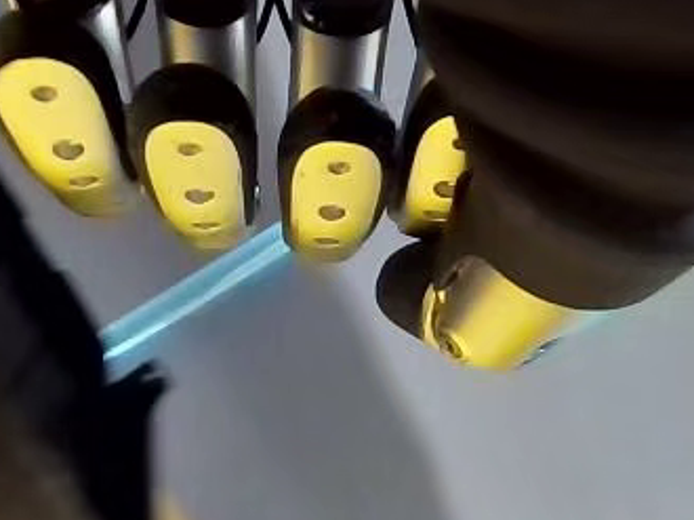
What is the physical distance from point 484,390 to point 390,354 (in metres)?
0.17

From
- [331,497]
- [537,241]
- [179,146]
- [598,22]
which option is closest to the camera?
[598,22]

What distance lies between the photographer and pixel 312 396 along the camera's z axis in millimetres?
799

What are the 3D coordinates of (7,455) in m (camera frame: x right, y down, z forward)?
(-0.061, 0.035, 0.113)

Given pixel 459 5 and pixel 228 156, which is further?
pixel 228 156

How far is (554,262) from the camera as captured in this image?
7.9 cm

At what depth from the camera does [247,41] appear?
10.7cm

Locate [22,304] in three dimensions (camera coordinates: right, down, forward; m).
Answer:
(-0.072, 0.010, 0.140)

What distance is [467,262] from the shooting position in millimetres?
96

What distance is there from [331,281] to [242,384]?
163mm

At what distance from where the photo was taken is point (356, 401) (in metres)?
0.82

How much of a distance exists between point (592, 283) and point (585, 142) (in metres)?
0.03

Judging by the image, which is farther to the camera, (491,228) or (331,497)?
(331,497)

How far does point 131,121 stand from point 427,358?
789 millimetres

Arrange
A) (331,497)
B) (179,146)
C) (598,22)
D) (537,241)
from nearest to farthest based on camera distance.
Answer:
(598,22) → (537,241) → (179,146) → (331,497)

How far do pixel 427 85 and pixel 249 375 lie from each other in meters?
0.69

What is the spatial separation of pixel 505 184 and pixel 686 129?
22mm

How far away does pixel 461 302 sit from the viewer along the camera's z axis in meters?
0.10

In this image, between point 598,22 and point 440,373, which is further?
point 440,373

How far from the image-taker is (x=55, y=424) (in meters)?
0.13

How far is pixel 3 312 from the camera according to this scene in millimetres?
130

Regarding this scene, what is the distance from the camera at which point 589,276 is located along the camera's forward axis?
0.08m

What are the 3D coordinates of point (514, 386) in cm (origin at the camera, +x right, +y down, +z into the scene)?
(24.7, 18.9, 93.4)
